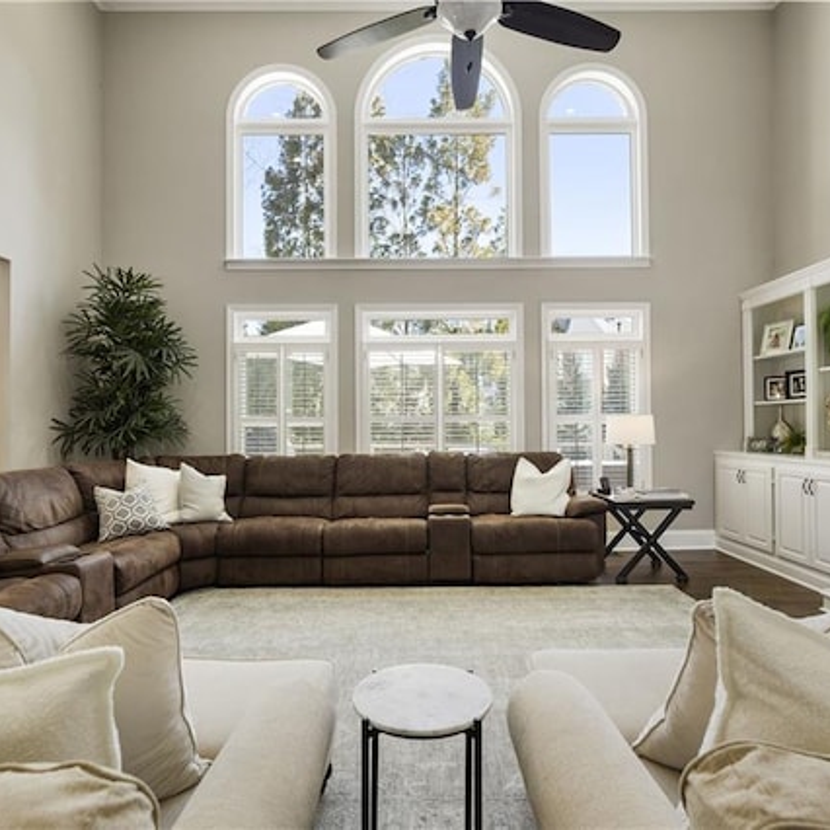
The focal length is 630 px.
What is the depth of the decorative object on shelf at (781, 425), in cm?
547.3
